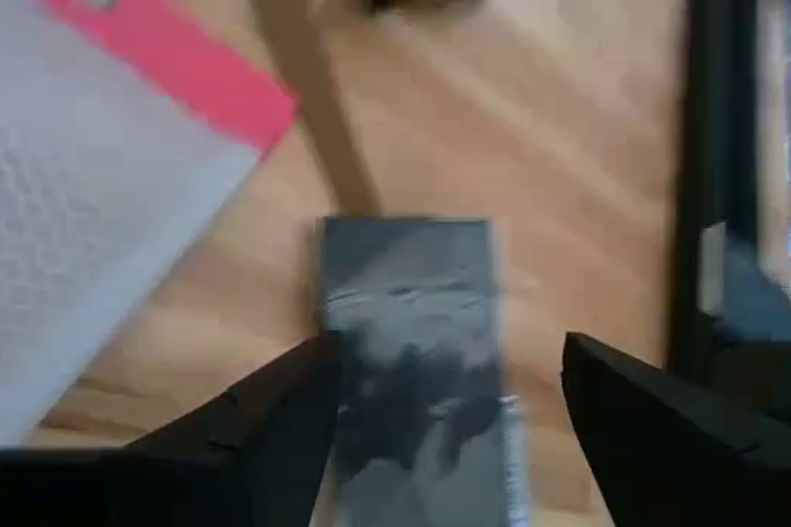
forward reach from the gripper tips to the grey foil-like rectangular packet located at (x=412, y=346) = 3 centimetres
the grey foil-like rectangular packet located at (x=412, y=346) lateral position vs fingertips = Left by 1 centimetre
